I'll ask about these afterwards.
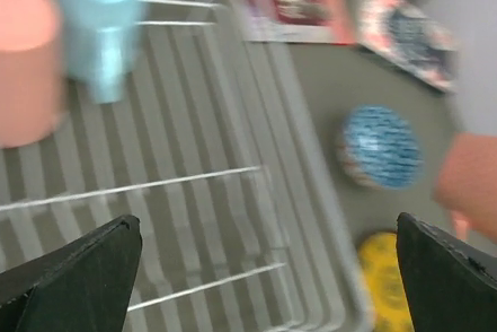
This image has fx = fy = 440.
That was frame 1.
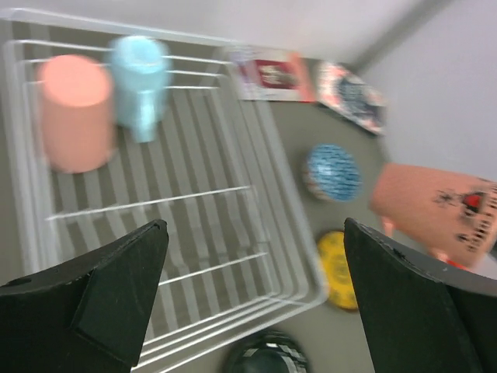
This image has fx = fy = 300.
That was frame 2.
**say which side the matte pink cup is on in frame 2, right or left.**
left

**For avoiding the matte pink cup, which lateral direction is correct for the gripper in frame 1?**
right

